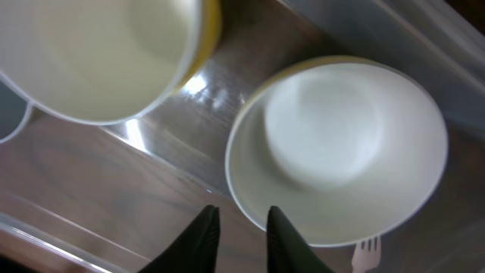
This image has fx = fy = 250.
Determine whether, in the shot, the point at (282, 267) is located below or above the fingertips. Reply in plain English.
In the shot, the point at (282, 267) is below the fingertips.

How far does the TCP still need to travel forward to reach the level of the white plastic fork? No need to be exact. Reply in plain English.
0.11m from the fingertips.

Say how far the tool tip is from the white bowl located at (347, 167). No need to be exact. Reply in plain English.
It's 0.15m.

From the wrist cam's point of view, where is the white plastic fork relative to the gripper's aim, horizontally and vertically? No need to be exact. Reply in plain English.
The move is 0.13m right and 0.15m down.

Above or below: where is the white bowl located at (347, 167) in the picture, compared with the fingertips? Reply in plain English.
In the picture, the white bowl located at (347, 167) is above the fingertips.

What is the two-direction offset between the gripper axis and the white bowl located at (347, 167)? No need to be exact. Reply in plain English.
The gripper should go 0.09m right and 0.04m down.

